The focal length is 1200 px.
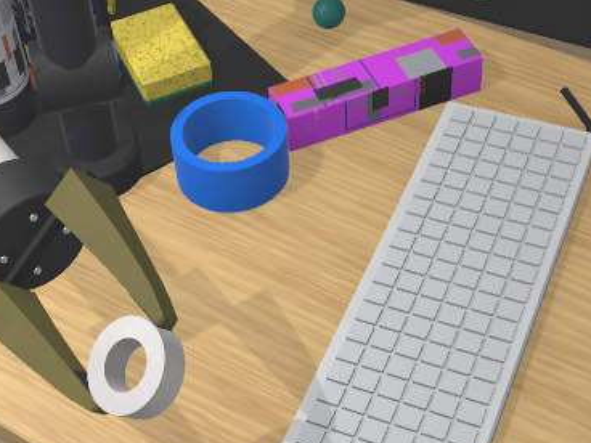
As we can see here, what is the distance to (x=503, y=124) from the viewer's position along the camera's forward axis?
3.322ft

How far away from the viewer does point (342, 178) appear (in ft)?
3.288

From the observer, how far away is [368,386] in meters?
0.840

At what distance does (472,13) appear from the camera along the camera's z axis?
85.82 inches

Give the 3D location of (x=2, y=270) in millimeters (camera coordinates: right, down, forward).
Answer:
(-189, 32, 760)

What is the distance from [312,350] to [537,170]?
24.4 centimetres

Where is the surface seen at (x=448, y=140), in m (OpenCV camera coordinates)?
(0.127, -0.067, 1.003)

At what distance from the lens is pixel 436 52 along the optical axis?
1046 millimetres

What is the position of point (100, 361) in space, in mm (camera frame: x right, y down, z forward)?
(-114, 82, 695)

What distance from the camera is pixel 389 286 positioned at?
35.51 inches

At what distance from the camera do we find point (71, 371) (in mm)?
708

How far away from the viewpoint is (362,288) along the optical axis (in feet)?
2.965

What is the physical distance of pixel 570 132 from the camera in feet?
3.288
